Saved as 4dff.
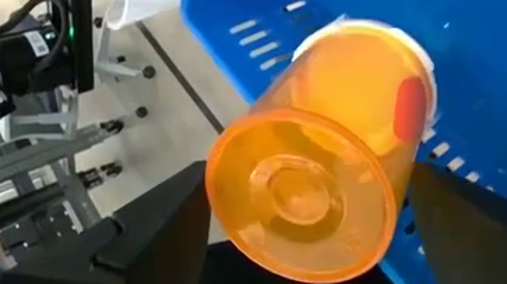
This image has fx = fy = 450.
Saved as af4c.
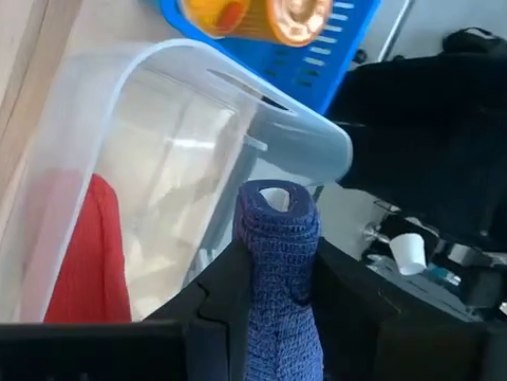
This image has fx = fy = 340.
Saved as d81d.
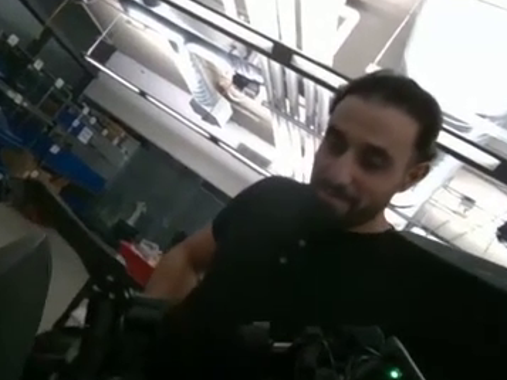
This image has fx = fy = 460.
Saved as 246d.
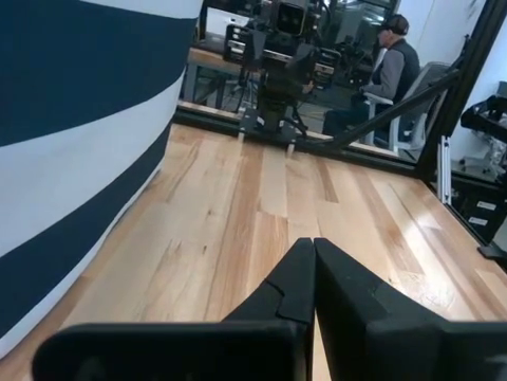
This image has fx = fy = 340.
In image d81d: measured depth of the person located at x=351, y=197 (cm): 68.8
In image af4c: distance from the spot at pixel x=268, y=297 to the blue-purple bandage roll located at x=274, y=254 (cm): 1.3
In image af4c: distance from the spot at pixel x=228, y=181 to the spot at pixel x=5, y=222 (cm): 14.6
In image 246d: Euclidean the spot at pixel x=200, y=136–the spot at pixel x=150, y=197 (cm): 27.2
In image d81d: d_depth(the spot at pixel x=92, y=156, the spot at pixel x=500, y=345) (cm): 555.4
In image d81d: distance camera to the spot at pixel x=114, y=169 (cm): 564.0
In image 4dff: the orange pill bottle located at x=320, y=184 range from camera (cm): 9.3
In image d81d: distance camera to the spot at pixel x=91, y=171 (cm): 566.7
